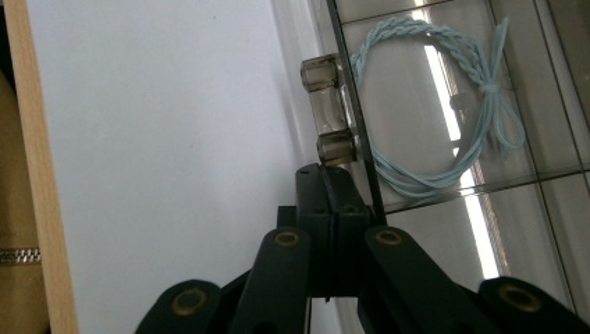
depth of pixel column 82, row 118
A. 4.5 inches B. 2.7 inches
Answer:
A.
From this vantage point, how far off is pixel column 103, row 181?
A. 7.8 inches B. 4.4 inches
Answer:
B.
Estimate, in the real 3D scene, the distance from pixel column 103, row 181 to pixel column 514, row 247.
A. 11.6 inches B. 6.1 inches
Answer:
B.
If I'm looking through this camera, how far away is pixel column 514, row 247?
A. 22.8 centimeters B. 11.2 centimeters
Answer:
B.
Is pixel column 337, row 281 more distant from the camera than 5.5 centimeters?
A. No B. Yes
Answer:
B.
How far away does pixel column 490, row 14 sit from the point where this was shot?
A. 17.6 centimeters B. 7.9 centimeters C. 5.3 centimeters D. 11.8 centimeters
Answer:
D.
